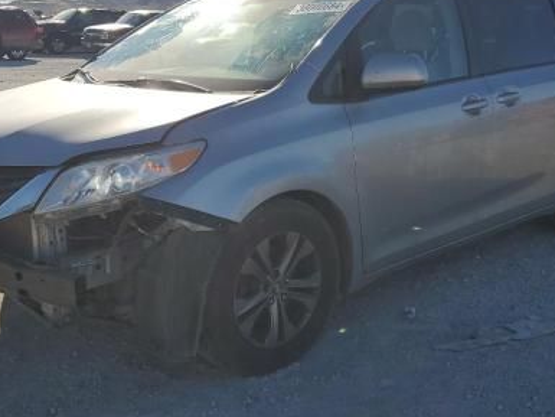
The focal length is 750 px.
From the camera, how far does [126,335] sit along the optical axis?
11.8 feet

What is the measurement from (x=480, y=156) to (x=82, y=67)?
2.48m

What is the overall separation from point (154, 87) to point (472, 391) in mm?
2086

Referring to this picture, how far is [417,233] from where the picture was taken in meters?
4.07

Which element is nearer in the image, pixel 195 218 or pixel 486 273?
pixel 195 218

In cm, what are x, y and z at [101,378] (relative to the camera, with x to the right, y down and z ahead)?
(-80, 78, 349)

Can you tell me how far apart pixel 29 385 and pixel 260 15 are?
222 cm

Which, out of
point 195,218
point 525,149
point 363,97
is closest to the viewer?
point 195,218

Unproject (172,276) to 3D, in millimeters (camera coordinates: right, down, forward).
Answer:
(-424, 273, 3055)

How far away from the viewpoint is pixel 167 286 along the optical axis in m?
3.05

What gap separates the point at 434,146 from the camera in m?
4.03

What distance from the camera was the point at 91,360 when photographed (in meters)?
3.65

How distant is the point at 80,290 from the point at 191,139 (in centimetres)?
74

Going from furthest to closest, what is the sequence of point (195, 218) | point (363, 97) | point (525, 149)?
point (525, 149)
point (363, 97)
point (195, 218)

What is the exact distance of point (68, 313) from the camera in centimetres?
314

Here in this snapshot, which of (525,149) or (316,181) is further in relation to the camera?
(525,149)

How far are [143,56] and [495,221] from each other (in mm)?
2365

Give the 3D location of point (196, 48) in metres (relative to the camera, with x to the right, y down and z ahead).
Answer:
(-0.44, -0.88, 4.11)

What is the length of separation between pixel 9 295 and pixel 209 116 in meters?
1.11

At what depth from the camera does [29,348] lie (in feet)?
12.3

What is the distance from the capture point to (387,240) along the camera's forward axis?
390cm

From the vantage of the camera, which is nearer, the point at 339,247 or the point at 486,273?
the point at 339,247

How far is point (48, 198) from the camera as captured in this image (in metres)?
2.98
